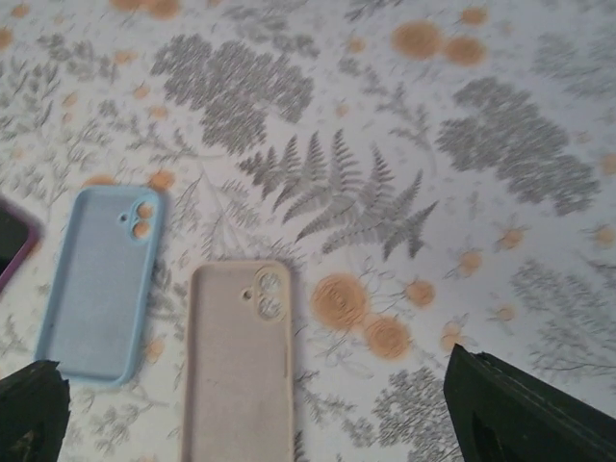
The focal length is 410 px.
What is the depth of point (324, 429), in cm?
27.5
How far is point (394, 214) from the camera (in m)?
0.313
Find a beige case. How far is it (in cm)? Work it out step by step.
Location: (251, 415)
Endpoints: (188, 361), (293, 361)
Size in pixels = 293 − 188 = 105 px
True size ≈ 7.6 cm
Depth = focal length × true size ÷ size in pixels = 410 × 7.6 ÷ 105 = 29.7 cm
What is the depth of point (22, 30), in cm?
41.4
